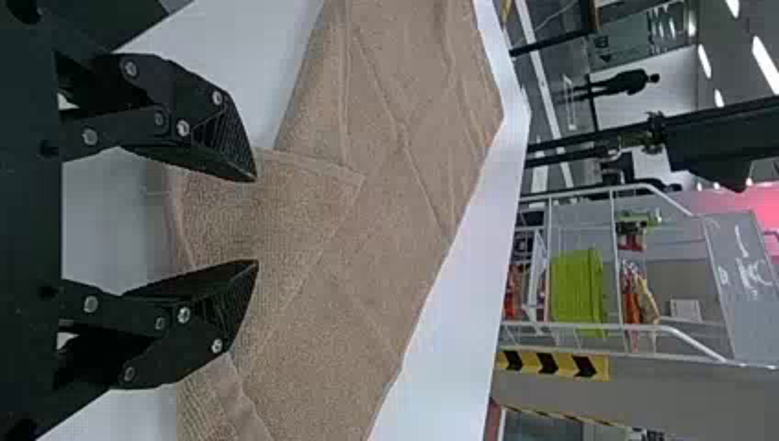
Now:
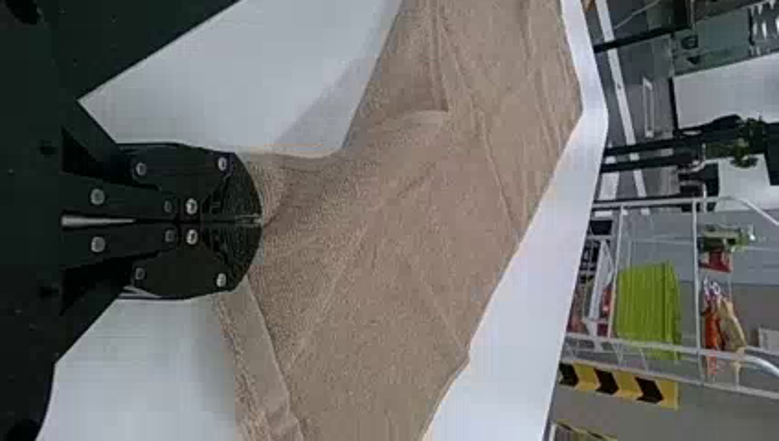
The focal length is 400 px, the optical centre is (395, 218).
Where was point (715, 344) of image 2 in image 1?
[635, 318]
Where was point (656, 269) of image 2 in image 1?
[583, 254]
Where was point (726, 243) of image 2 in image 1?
[639, 226]
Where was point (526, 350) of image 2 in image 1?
[462, 348]
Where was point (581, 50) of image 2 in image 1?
[499, 59]
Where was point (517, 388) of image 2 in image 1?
[456, 385]
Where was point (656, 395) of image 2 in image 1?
[590, 370]
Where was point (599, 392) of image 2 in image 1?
[542, 373]
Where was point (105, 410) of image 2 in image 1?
out of view
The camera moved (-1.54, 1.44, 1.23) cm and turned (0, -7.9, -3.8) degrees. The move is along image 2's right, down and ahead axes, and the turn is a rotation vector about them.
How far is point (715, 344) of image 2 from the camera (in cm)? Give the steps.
Same point in image 1: (635, 318)
Lens distortion: small
Corrected for the turn = (635, 318) rotated by (0, 7.9, 3.8) degrees = (709, 347)
Shift in x = 709 - 715 = -6 px, too small to triangulate
Estimated depth ≈ 133.7 cm
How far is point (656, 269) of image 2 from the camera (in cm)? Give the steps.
Same point in image 1: (583, 254)
Lens distortion: small
Corrected for the turn = (583, 254) rotated by (0, 7.9, 3.8) degrees = (652, 272)
Shift in x = 652 - 656 = -4 px, too small to triangulate
Estimated depth ≈ 160.4 cm
